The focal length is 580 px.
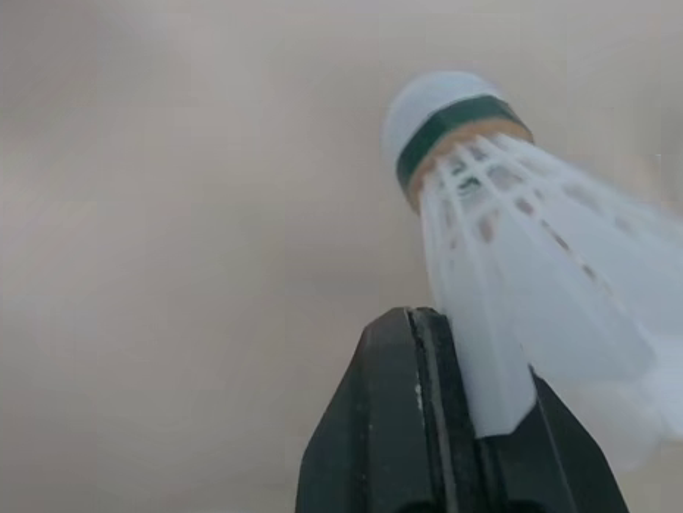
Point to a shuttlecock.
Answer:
[542,257]

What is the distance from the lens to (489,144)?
10.1 cm

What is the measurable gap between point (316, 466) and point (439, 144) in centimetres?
6.3

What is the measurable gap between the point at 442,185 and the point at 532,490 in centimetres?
5.3

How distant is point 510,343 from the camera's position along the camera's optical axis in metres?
0.069

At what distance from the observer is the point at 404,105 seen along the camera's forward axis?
11.3cm

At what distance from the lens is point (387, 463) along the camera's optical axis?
0.189 ft

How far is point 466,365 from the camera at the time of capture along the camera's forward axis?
0.068 metres

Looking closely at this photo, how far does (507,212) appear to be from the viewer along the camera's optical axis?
0.088m

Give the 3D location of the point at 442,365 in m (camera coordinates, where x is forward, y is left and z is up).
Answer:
(0.069, -0.012, -0.013)

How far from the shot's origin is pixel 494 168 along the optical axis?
9.9cm

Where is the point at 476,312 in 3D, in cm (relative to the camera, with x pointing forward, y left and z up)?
(7.4, -1.8, -0.7)

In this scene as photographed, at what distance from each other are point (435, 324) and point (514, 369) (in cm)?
1.3

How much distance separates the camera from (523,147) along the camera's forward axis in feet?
0.338
